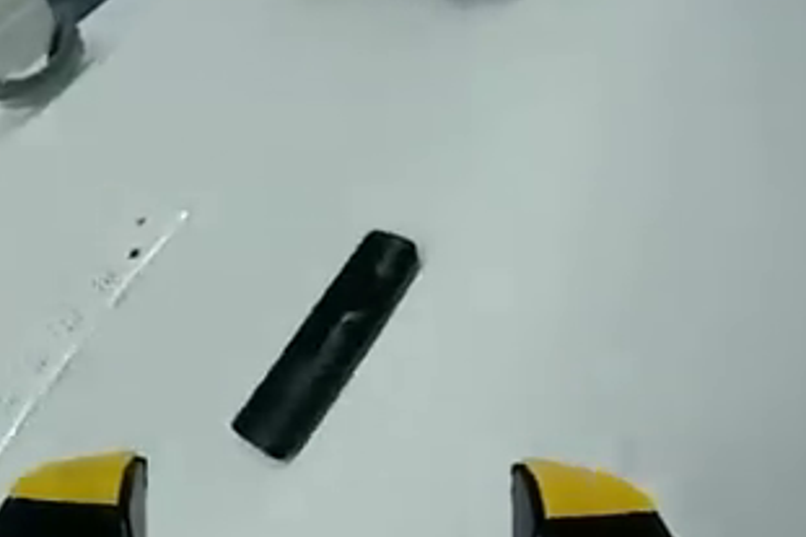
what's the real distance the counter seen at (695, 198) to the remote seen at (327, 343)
About 247mm.
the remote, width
About 42mm.
